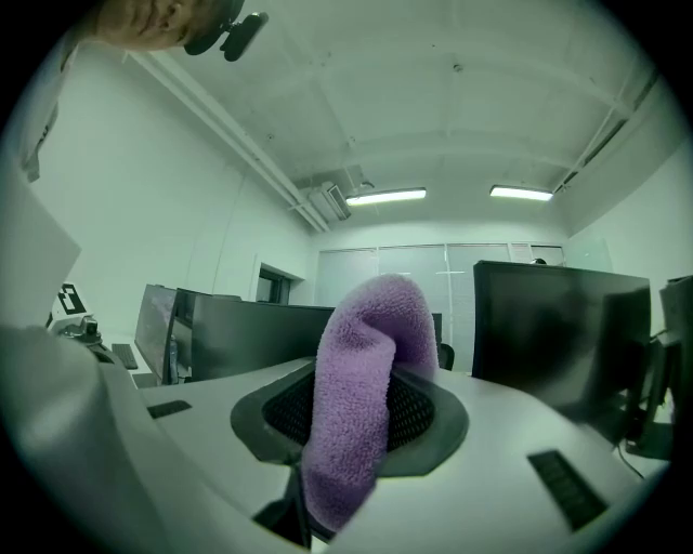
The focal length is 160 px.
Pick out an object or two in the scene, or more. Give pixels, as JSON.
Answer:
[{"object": "cloth", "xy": [363, 380]}]

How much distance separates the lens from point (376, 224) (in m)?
3.053

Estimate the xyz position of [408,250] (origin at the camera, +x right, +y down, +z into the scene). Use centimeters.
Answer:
(107.5, -42.7, 275.1)

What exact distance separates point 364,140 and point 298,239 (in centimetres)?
209.1

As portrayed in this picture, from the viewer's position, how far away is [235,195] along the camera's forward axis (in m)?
1.727

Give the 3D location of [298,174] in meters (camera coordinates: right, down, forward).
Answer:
(-0.907, -1.850, 2.677)

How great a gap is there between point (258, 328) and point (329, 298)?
292.5 cm

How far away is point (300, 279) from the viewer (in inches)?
129.32

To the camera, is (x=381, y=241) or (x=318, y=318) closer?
(x=318, y=318)

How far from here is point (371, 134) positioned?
6.516 ft

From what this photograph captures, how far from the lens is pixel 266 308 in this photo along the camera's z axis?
0.164 metres

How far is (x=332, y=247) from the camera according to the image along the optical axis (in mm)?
3258

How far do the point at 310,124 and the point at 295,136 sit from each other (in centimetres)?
30.7

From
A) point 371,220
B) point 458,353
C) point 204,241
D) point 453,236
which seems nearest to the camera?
point 204,241

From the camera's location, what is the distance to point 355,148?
221.8cm

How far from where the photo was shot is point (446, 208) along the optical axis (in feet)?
8.695

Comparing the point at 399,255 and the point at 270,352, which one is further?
the point at 399,255

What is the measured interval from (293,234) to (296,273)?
0.738 meters
